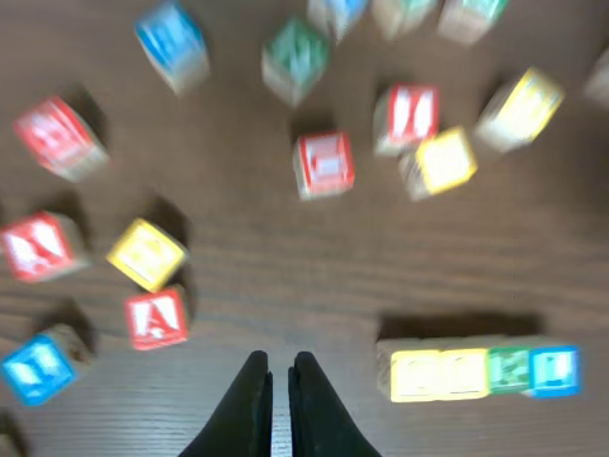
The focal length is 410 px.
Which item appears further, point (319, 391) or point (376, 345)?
point (376, 345)

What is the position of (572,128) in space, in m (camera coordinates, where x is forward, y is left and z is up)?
(0.314, -0.197, 0.073)

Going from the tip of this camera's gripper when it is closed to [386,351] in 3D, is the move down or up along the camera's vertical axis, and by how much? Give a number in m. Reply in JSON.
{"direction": "down", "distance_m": 0.043}

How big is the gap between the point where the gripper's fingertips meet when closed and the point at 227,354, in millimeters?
181

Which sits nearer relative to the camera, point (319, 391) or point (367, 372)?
point (319, 391)

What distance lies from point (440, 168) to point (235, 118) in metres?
0.136

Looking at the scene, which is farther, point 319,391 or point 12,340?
point 12,340

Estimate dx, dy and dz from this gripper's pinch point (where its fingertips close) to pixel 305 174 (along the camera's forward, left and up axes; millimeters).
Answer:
(153, -7, 66)

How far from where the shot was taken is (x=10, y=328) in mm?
243

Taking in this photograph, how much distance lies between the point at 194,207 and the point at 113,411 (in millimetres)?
139

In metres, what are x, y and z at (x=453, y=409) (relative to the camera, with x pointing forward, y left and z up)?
(0.288, -0.102, -0.124)

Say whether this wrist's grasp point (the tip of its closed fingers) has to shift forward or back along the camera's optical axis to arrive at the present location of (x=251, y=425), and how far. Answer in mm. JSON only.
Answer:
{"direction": "back", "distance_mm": 33}

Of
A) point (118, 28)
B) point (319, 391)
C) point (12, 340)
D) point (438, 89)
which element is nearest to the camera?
point (319, 391)

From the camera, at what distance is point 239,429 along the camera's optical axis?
0.060 m

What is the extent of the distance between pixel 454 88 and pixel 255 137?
0.147 m

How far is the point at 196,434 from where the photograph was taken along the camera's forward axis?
0.258 metres

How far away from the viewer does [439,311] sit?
289 millimetres

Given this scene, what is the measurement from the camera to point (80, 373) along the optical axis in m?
0.248

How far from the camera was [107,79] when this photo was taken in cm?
26.0

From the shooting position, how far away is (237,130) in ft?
0.894

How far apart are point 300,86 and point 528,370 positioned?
22.7cm

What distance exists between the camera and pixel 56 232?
22.2 cm

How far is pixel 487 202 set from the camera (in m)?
0.299

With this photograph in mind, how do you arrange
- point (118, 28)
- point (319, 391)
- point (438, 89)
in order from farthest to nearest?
1. point (438, 89)
2. point (118, 28)
3. point (319, 391)

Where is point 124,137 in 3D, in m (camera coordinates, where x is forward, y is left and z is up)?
(0.260, 0.116, 0.059)

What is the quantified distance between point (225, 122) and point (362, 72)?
0.333 feet

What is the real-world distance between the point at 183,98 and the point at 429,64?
0.174 meters
